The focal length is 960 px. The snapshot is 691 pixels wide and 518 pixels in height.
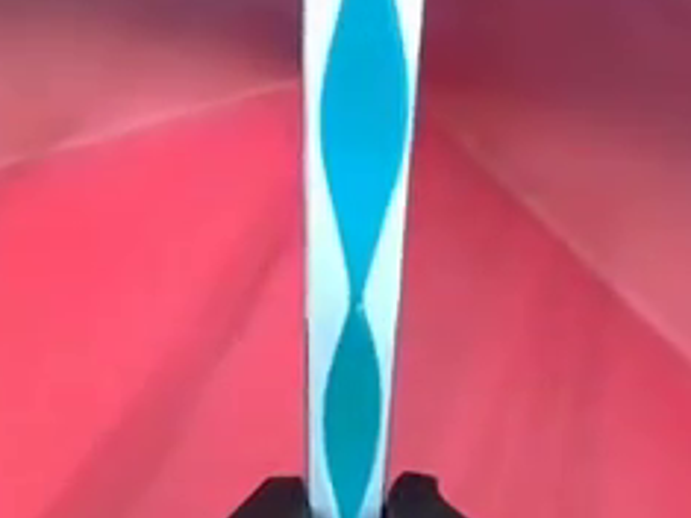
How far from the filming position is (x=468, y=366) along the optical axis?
205 mm

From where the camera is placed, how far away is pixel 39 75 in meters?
0.24

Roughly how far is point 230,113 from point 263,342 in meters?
0.09

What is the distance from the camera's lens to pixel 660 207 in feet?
0.70

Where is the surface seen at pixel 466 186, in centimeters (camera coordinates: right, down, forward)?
(3.0, -1.8, 24.9)

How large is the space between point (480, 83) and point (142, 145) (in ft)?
0.29

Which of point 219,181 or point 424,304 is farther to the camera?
point 219,181

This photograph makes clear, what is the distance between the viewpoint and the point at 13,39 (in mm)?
228

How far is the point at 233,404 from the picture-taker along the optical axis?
0.19 meters

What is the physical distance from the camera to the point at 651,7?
0.656 feet

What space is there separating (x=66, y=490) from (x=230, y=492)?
0.105 ft

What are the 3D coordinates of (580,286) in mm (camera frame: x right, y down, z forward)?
(53, 7, 225)

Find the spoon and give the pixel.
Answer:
(354, 175)

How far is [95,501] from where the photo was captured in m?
0.17

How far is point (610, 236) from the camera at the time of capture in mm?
226

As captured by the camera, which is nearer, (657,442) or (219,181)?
(657,442)

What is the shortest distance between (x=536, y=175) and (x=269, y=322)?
0.259 feet

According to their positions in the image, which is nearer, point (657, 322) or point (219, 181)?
point (657, 322)
